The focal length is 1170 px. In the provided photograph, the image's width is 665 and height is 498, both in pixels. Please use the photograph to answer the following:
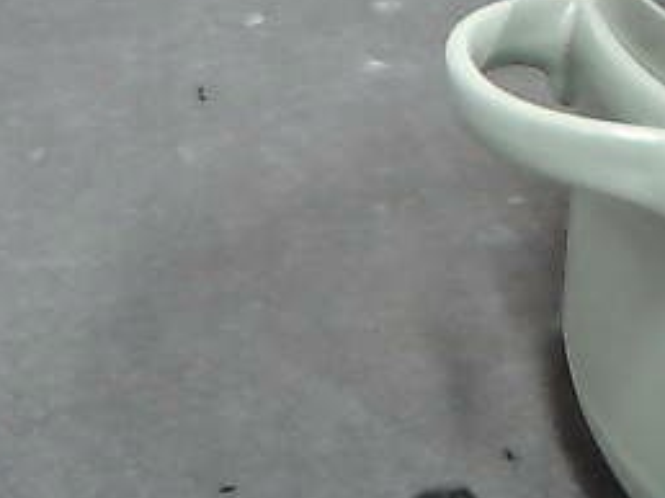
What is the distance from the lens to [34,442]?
32.2 centimetres

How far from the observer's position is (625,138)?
18.5 centimetres

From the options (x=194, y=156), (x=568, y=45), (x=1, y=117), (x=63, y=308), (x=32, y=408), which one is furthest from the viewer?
(x=1, y=117)

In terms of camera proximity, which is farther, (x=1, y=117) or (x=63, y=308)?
(x=1, y=117)

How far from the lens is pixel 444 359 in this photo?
336mm

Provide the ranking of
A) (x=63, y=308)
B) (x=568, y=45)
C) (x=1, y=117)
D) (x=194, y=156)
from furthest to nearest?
(x=1, y=117) > (x=194, y=156) > (x=63, y=308) > (x=568, y=45)

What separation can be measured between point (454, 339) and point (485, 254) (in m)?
0.048

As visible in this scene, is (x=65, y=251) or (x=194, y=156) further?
(x=194, y=156)

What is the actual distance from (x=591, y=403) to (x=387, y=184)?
17.5 centimetres

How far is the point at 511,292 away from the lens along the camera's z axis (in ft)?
1.189

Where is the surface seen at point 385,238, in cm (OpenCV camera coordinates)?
(1.8, -0.3, 39.5)

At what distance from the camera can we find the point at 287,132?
46.8cm

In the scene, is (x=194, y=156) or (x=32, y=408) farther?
(x=194, y=156)

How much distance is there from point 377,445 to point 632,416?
0.285ft

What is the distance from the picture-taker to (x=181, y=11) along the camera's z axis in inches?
23.15

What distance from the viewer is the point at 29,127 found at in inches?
19.29

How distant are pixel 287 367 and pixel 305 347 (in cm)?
1.1

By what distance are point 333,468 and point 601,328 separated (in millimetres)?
88

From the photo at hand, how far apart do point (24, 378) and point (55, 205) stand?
0.334ft

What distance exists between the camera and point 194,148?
0.463m

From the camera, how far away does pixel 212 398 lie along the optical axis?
331 millimetres

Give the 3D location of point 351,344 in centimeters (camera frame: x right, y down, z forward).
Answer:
(0.6, 2.8, 34.6)

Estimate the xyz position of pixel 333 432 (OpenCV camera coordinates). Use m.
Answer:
(0.000, 0.049, 0.314)
